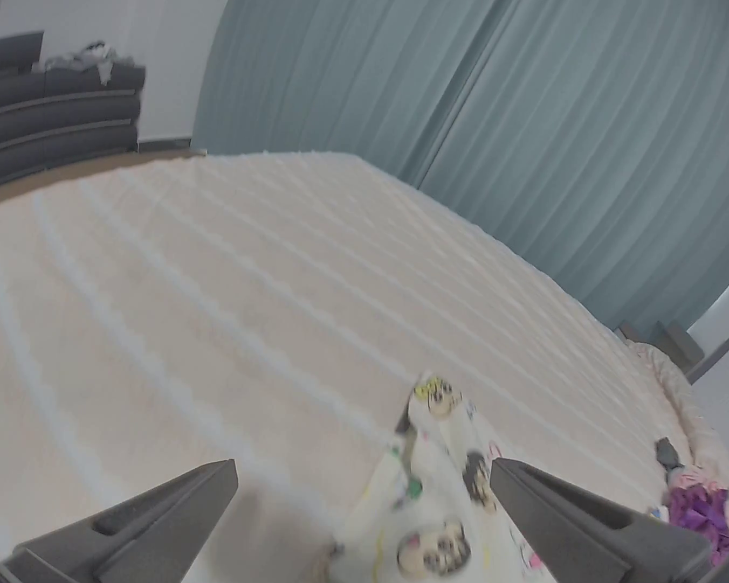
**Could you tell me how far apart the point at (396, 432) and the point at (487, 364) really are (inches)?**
roughly 7.5 inches

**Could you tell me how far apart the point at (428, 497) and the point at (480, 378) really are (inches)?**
roughly 7.0 inches

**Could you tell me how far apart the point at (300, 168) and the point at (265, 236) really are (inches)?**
roughly 16.2 inches

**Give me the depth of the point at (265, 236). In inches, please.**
roughly 14.3 inches

